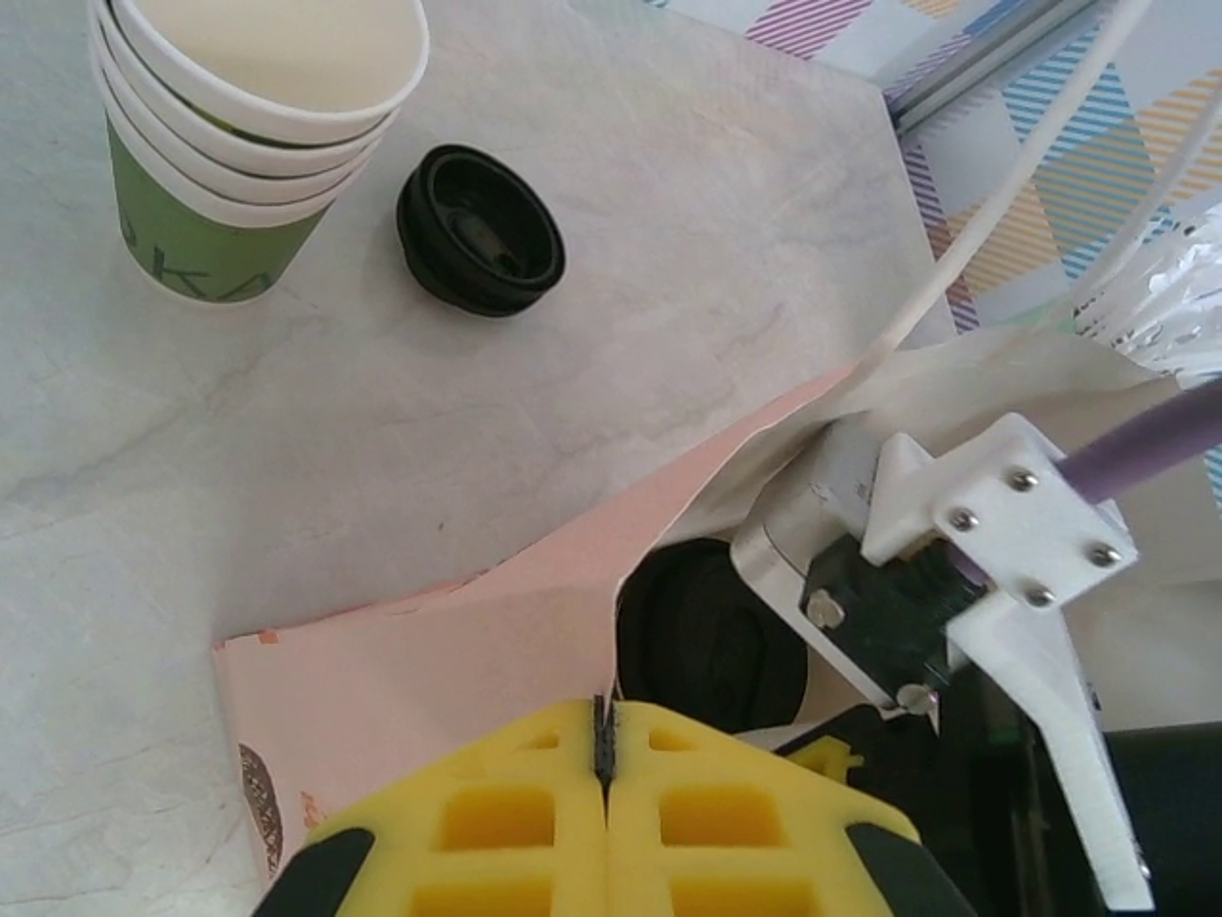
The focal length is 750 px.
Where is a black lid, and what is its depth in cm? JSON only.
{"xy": [478, 234], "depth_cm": 39.5}
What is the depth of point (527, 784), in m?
0.07
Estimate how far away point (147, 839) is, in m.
0.27
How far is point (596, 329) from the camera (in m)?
0.45
